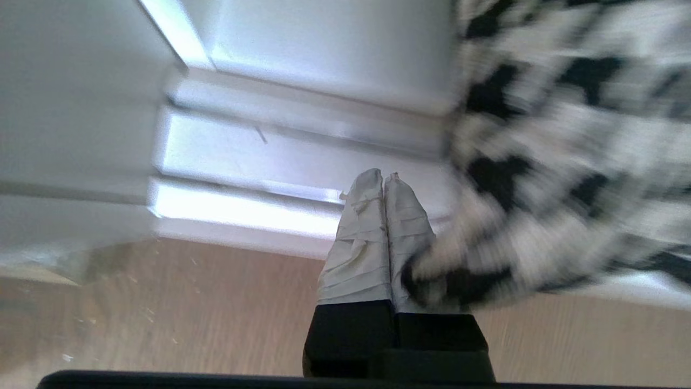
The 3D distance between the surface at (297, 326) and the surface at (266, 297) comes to 35 mm.
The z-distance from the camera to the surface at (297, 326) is 291 mm.
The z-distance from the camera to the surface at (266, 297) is 289 mm.
